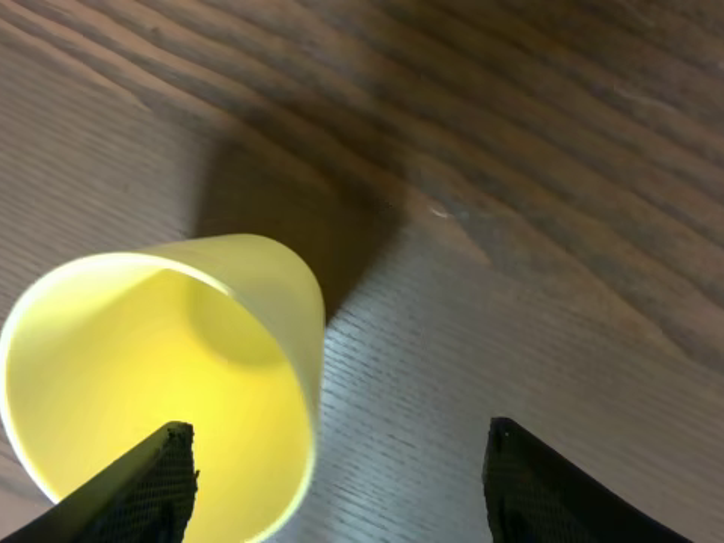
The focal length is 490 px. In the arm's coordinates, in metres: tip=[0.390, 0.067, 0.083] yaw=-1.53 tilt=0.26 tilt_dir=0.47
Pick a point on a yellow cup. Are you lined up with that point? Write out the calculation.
Yellow cup: pixel (168, 332)
Spot straight below the gripper: (354, 307)
Error right in the image ≈ -0.064 m
Error up in the image ≈ -0.005 m
Image right, in the arm's axes = (cos(yaw), sin(yaw)) = (cos(-1.53), sin(-1.53)) = (0.041, -0.999)
Image up, in the arm's axes = (-sin(yaw), cos(yaw)) = (0.999, 0.041)
Move = error right × image right + error up × image up = -0.064 × (0.041, -0.999) + (-0.005) × (0.999, 0.041) = (-0.008, 0.064) m
Target = tip + move = (0.390, 0.067) + (-0.008, 0.064) = (0.382, 0.131) m
Length of the move = √((-0.008)² + 0.064²) = 0.064 m
Lined up (within 0.02 m)? 0.064 ≥ 0.02, so no
